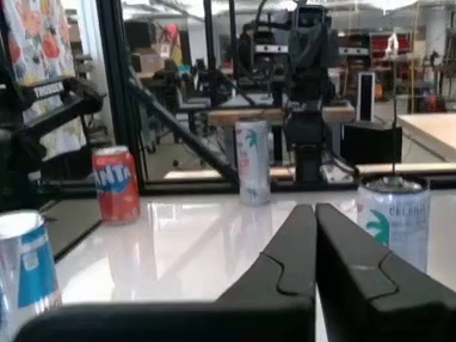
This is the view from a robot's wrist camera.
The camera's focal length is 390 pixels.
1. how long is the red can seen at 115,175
0.122 m
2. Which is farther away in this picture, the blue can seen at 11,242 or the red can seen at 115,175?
The red can
